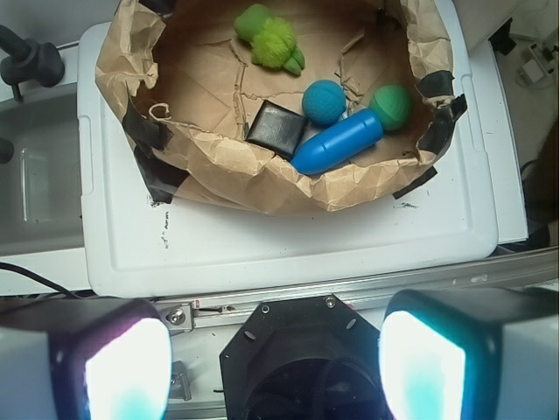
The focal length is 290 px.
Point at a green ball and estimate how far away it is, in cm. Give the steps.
Position in the image: (391, 101)
Edges: (378, 116), (410, 95)
Span in pixels = sqrt((410 - 378)**2 + (116 - 95)**2) = 38 px
Actual span ~ 3.8 cm
Depth = focal length * actual span / span in pixels = 290 * 3.8 / 38 = 29.0 cm
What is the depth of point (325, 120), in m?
0.28
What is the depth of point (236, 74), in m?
0.30
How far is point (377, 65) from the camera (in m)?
0.29
